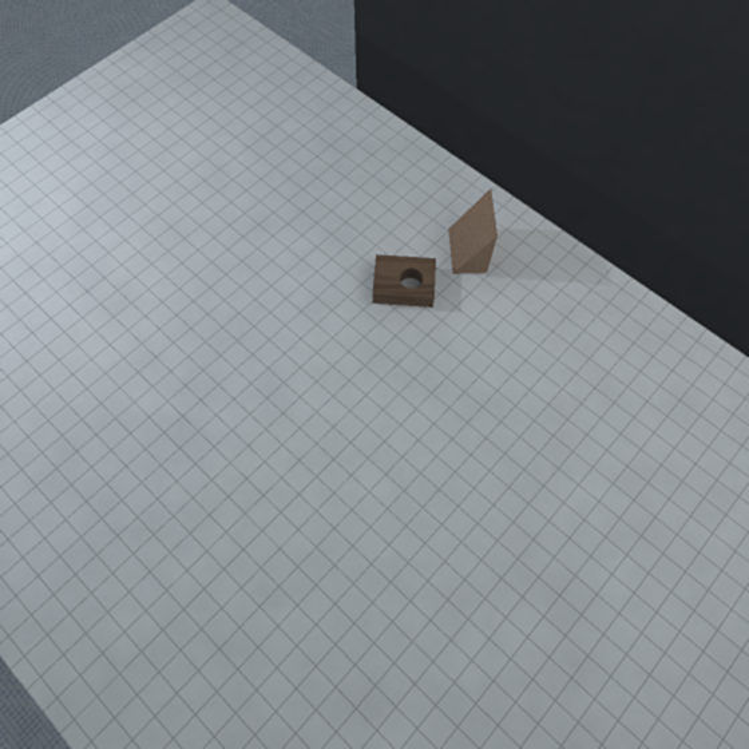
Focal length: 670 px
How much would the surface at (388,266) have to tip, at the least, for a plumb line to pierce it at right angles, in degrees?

0°

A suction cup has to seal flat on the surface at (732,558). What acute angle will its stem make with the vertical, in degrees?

0°

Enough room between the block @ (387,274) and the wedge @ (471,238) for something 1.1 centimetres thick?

yes

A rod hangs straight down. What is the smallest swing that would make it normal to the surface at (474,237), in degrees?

61°

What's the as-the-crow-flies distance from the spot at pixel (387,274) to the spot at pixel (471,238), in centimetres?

10.7 centimetres

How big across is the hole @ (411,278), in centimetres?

2.8 centimetres

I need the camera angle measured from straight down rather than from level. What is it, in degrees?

25°

